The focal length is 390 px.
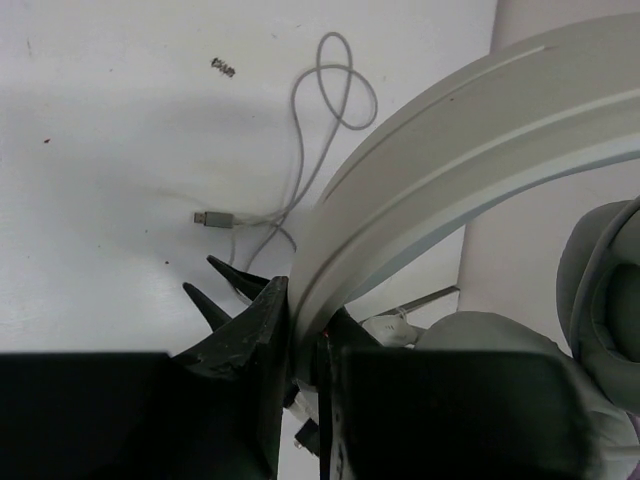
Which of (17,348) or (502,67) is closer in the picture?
(502,67)

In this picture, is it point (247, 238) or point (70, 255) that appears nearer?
point (70, 255)

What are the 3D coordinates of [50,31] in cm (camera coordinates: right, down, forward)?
(-22.8, -17.9, 32.9)

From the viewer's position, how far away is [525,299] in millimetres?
771

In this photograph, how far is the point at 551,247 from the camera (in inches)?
28.44

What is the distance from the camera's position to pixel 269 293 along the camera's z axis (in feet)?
0.408

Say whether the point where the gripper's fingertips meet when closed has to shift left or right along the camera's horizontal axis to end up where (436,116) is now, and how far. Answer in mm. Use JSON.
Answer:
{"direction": "right", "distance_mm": 31}

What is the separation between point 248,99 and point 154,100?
108 mm

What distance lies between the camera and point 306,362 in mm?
111

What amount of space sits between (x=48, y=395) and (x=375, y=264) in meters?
0.064

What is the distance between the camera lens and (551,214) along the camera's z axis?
0.716 meters

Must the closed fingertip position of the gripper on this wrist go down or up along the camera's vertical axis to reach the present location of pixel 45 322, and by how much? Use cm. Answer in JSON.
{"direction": "down", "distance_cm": 6.0}

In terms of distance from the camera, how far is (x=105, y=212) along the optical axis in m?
0.389

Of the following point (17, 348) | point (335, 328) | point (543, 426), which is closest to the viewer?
point (543, 426)

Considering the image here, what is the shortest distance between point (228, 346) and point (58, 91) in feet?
1.210

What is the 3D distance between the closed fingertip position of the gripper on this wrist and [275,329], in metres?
0.052

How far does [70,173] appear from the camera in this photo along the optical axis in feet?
1.189

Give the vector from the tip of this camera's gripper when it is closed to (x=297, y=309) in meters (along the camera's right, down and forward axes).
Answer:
(0.000, 0.001, -0.044)

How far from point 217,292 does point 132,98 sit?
0.784 ft

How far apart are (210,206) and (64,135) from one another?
159 millimetres

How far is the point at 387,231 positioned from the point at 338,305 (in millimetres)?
26

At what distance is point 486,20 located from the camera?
2.346ft

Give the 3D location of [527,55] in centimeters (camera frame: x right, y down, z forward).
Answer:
(4.2, -3.9, 8.0)

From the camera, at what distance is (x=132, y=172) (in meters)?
0.396

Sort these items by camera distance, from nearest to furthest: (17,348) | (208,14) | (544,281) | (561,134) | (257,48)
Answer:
(561,134) < (17,348) < (208,14) < (257,48) < (544,281)

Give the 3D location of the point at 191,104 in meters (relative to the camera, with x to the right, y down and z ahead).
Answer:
(-0.137, -0.149, 0.418)

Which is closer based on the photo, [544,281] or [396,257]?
[396,257]
